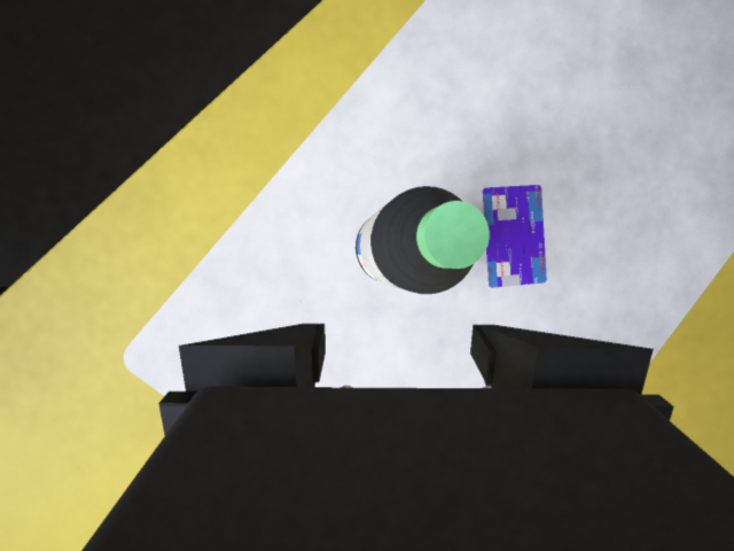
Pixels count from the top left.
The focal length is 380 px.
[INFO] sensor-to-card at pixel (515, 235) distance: 32.6 centimeters
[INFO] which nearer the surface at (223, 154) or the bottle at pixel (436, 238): the bottle at pixel (436, 238)
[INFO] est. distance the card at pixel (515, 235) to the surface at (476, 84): 13.2 centimeters
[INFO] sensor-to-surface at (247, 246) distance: 29.7 centimeters
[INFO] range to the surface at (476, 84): 31.7 centimeters
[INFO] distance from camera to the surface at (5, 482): 28.0 centimeters
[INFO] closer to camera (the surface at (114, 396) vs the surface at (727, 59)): the surface at (114, 396)
